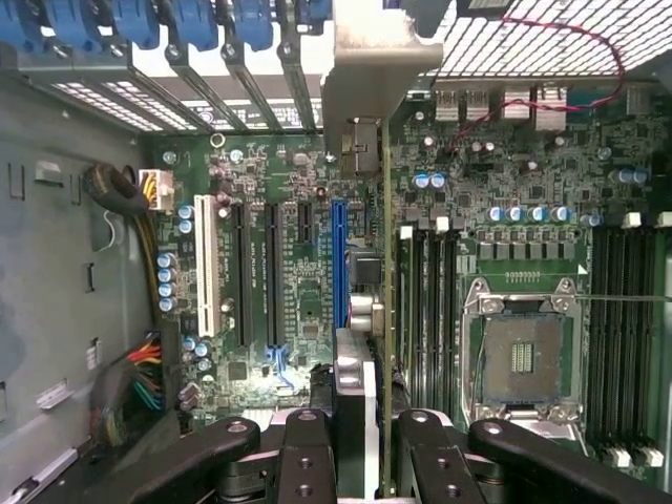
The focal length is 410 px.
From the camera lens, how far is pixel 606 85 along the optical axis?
8.98 inches

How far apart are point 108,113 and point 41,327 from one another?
0.107m

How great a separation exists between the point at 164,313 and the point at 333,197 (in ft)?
0.426

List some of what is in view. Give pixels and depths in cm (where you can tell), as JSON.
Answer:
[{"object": "bare CPU socket", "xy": [525, 356], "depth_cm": 26.3}, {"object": "gpu", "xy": [385, 315]}, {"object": "motherboard", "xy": [284, 273], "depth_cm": 26.2}]

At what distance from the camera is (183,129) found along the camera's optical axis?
0.242 metres

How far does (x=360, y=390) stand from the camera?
113 millimetres

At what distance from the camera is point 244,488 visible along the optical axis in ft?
0.303

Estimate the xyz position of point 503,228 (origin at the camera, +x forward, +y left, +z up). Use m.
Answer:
(0.258, -0.106, 0.018)

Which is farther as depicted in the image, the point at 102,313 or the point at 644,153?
the point at 644,153

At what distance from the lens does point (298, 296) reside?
0.263 m

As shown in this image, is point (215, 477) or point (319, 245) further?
point (319, 245)

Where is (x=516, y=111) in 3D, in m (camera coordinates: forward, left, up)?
(0.226, -0.100, 0.080)

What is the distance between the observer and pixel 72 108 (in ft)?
0.620

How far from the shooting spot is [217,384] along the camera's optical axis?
0.266 metres

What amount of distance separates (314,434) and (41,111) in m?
0.171

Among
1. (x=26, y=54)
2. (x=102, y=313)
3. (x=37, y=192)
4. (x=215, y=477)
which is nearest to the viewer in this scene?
(x=215, y=477)

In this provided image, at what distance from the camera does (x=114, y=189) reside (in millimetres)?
199

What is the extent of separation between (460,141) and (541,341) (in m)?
0.137
